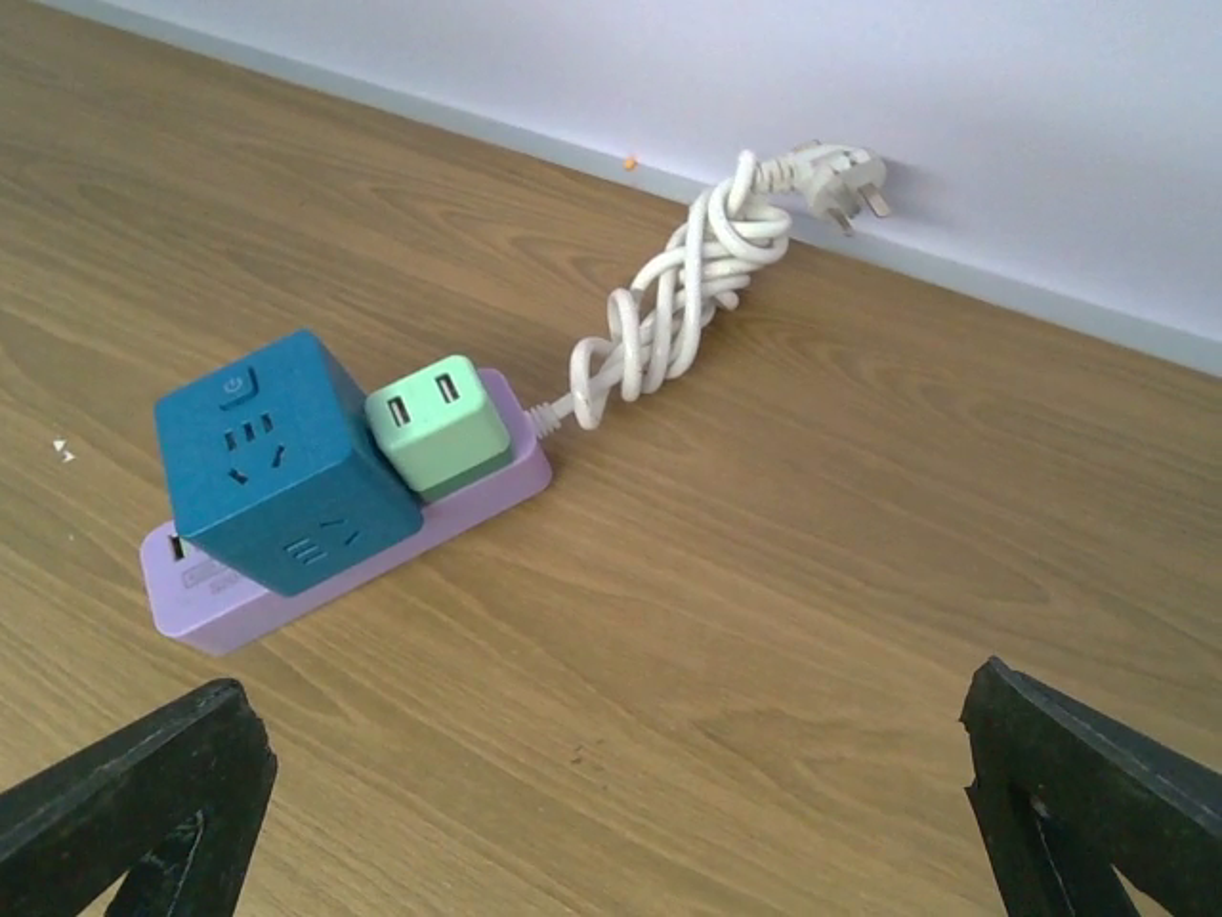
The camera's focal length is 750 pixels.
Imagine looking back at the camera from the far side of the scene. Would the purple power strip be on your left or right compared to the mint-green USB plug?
right
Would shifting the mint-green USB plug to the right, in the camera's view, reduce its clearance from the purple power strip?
no
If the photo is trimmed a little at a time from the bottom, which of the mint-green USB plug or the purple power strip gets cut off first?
the purple power strip
